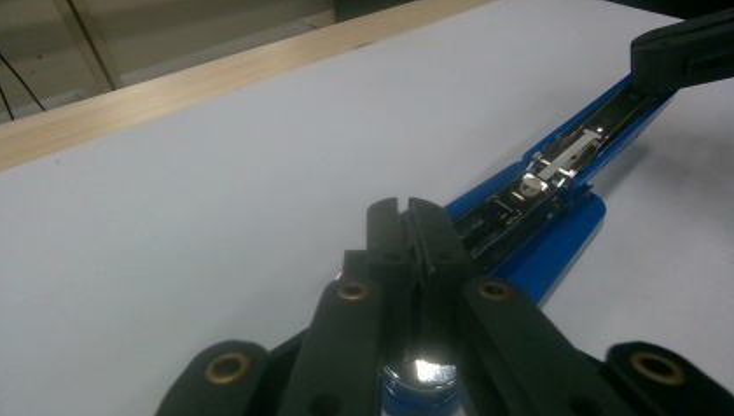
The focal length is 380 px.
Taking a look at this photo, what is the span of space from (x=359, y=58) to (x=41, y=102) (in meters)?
1.19

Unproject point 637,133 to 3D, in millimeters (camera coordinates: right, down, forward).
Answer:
(132, -36, 185)

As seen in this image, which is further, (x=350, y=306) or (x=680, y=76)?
(x=680, y=76)

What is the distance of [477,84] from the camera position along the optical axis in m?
0.27

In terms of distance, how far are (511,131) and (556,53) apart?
0.13m

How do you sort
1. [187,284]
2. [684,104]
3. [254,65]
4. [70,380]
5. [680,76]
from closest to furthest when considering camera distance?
[70,380]
[187,284]
[680,76]
[684,104]
[254,65]

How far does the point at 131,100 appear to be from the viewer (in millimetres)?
289

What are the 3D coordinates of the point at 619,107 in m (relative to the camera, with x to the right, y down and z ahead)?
(0.123, -0.049, 0.184)

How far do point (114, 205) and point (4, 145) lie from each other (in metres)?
0.14

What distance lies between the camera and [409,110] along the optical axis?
0.24 metres

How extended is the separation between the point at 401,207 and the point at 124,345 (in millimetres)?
125

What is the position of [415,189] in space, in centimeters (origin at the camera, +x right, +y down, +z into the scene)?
(2.4, -0.9, 19.2)

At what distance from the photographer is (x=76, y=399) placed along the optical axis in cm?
12.0

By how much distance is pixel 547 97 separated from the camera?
260 mm

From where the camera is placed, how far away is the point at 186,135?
0.22 metres

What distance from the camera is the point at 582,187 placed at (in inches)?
6.43

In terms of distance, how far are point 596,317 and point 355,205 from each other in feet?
0.36

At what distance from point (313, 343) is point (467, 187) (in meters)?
0.15

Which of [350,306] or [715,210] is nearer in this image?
[350,306]

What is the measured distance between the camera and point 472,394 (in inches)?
2.75

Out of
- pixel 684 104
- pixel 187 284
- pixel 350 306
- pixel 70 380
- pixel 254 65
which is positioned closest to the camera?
pixel 350 306

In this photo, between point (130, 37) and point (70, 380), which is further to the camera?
point (130, 37)

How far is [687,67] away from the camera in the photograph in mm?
173
